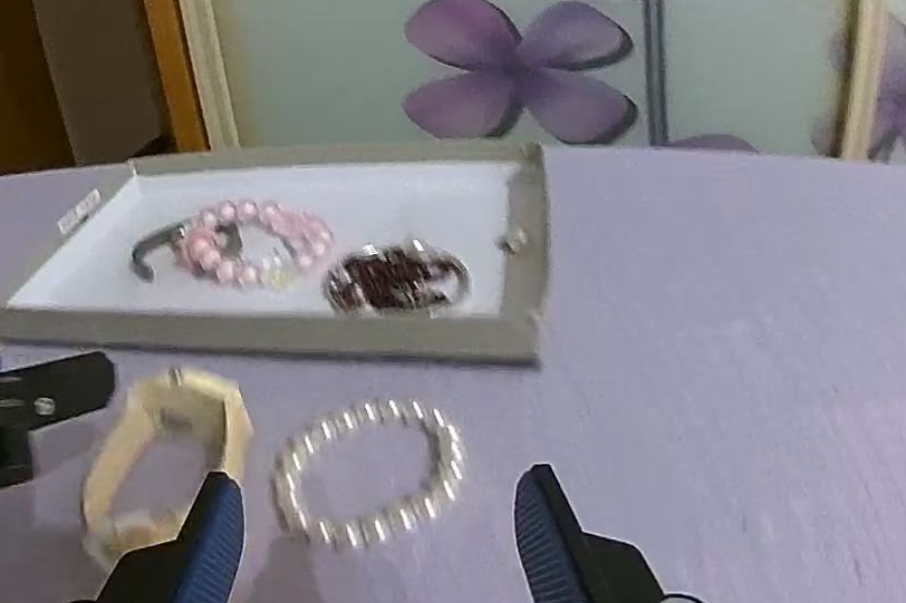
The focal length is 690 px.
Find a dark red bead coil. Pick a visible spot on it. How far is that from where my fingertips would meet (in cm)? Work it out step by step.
Where the fingertips would meet: at (386, 500), depth ≈ 12.9 cm
Dark red bead coil: at (400, 280), depth ≈ 34.0 cm
Forward = object depth - fingertip depth = 34.0 - 12.9 = 21.1 cm
Right of the fingertips ≈ 0.8 cm
Down from the fingertips ≈ -5.2 cm
Distance = √(forward² + right² + down²) = √(21.1² + 0.8² + (-5.2)²) = 21.7 cm
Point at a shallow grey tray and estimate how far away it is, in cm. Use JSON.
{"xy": [271, 332], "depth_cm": 30.1}
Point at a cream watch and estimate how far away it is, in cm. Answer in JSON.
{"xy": [160, 469], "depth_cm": 26.1}
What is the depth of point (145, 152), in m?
2.58
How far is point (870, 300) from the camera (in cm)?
29.1
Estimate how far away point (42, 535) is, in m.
0.24
